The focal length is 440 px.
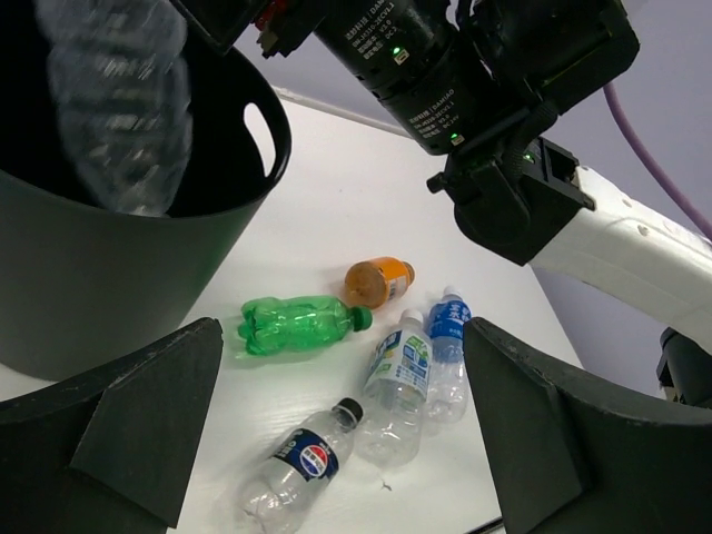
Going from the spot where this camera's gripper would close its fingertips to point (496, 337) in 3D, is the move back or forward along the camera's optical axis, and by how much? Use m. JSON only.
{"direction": "back", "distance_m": 0.031}

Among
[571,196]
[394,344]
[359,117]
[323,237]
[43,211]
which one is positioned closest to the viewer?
[43,211]

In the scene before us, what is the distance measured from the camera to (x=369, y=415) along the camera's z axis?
472mm

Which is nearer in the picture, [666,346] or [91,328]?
[91,328]

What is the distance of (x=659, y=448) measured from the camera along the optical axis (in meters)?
0.053

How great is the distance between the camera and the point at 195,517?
36.0 centimetres

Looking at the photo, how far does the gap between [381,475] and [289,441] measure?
132 mm

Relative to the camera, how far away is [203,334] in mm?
131

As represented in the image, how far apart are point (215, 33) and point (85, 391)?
0.495 feet

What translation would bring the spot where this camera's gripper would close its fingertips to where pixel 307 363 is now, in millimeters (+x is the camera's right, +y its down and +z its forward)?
(-53, 87, 348)

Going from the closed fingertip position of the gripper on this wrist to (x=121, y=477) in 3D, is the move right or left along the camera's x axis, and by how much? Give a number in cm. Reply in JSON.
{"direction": "left", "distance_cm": 4.2}

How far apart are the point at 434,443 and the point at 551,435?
19.42 inches

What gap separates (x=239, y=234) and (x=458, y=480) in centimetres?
42.3

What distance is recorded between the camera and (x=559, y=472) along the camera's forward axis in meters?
0.080

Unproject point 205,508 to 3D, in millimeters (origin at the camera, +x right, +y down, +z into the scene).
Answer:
(-131, 201, 367)

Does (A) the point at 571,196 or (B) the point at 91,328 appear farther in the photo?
(B) the point at 91,328

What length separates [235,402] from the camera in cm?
42.9

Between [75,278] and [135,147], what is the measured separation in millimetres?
79

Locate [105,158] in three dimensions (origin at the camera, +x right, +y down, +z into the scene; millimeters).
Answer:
(-139, -63, 235)

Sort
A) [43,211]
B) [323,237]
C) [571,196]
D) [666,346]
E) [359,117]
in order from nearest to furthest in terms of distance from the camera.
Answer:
[43,211]
[571,196]
[666,346]
[323,237]
[359,117]

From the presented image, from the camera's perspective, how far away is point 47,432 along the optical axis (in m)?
0.066

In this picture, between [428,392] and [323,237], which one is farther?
[323,237]

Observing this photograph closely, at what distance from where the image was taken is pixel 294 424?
1.480 ft

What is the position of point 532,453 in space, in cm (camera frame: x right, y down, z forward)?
(3.7, 3.8, 9.2)

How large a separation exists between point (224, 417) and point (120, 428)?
14.05 inches

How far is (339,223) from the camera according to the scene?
25.85 inches

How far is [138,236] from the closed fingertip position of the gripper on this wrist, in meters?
0.121
